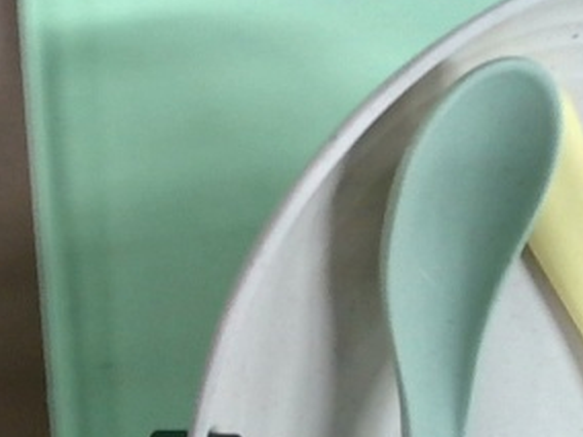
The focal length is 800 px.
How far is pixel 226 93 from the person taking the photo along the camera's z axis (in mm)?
276

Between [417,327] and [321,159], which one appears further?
[417,327]

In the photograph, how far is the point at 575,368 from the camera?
214 mm

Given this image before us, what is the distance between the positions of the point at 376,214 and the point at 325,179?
0.065 feet

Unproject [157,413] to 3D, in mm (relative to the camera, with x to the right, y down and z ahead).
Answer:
(-50, 73, 295)

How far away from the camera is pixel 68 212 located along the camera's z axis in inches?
10.33

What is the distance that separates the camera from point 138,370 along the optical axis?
0.288 meters

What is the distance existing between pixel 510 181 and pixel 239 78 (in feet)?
0.449

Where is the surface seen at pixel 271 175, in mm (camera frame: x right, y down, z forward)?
(-8, -16, 291)

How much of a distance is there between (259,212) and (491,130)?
0.147 metres

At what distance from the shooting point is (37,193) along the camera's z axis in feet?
0.830

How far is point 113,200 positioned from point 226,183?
0.135 feet

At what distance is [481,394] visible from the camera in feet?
0.669

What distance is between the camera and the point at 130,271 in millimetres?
277

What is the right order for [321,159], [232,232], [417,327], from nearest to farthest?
[321,159], [417,327], [232,232]

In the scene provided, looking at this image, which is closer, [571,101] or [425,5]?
[571,101]

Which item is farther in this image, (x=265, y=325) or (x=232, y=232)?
(x=232, y=232)

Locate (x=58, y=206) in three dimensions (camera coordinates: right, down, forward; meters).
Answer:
(-0.078, -0.004, 0.260)

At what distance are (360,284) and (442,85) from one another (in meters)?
0.046

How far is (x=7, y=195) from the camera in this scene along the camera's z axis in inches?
10.09

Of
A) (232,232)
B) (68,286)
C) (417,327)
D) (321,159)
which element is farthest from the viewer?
(232,232)

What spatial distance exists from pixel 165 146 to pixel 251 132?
0.105 feet

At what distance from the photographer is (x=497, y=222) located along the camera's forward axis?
0.541ft
